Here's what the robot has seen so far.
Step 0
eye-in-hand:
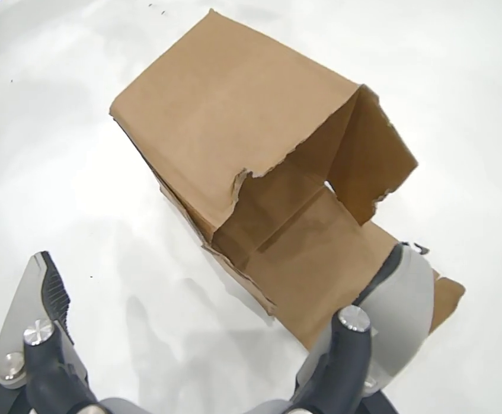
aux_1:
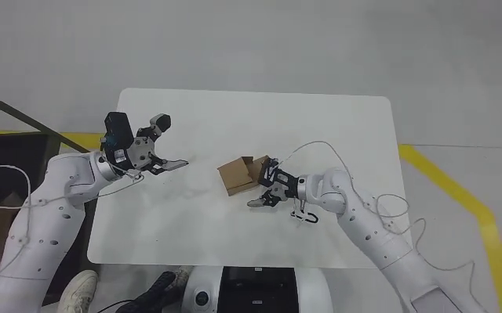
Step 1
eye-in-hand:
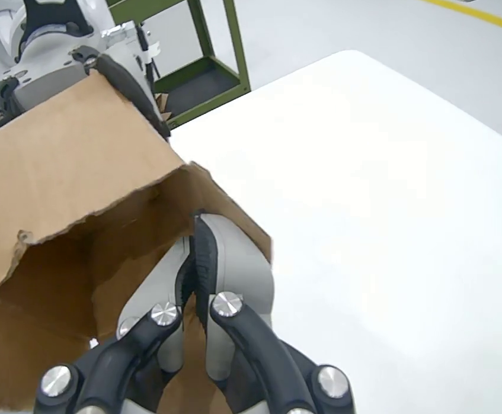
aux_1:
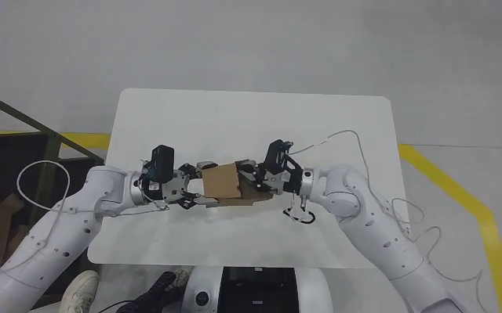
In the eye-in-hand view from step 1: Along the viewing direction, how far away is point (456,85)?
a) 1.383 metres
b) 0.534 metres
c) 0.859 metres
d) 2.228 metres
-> a
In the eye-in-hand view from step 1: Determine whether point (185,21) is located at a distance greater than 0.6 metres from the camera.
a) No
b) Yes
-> b
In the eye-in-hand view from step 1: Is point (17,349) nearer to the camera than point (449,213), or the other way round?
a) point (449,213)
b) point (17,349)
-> b
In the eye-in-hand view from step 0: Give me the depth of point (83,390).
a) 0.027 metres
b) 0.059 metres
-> b
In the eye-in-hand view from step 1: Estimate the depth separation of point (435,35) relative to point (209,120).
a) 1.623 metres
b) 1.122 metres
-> b
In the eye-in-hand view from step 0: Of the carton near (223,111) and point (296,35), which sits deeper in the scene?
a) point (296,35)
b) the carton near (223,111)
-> a
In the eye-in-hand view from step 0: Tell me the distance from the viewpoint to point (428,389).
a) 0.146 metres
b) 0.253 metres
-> a
